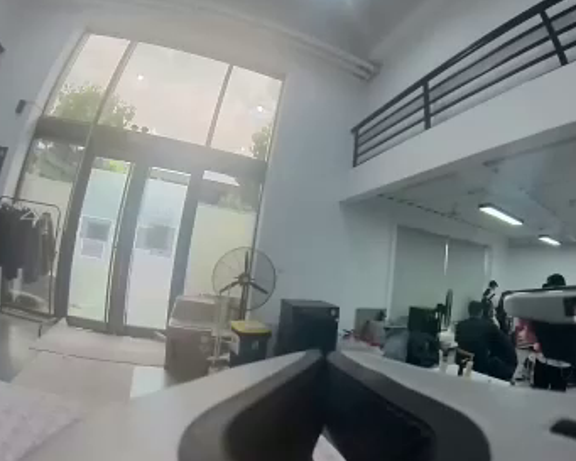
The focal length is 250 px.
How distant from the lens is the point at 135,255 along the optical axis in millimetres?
3449

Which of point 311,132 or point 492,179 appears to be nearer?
point 492,179

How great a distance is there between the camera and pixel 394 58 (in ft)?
12.26

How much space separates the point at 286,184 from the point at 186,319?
94.65 inches

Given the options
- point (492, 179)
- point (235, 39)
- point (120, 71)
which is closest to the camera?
point (492, 179)

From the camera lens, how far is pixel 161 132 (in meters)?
3.62

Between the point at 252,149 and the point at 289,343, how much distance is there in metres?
3.03

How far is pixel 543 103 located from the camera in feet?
3.85

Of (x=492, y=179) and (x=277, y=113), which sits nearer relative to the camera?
(x=492, y=179)

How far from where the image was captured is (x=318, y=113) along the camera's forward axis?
167.48 inches

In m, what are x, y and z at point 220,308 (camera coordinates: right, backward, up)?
(-0.894, -3.232, -1.013)

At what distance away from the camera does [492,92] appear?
1.86 meters

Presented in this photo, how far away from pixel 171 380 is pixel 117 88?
13.735 ft

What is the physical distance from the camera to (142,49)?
3508 millimetres

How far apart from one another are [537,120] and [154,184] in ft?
14.67

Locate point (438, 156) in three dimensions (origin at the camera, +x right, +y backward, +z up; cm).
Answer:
(148.7, -219.5, 75.1)

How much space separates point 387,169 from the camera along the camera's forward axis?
9.957ft

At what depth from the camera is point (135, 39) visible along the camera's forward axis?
3.39m

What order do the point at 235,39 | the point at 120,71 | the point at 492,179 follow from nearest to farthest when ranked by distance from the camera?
the point at 492,179
the point at 120,71
the point at 235,39

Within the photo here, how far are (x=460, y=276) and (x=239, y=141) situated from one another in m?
5.36

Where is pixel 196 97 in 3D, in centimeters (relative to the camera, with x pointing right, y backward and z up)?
(-153.9, -382.5, 217.5)

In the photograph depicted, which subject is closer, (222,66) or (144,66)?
(144,66)

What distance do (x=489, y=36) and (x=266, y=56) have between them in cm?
355.6
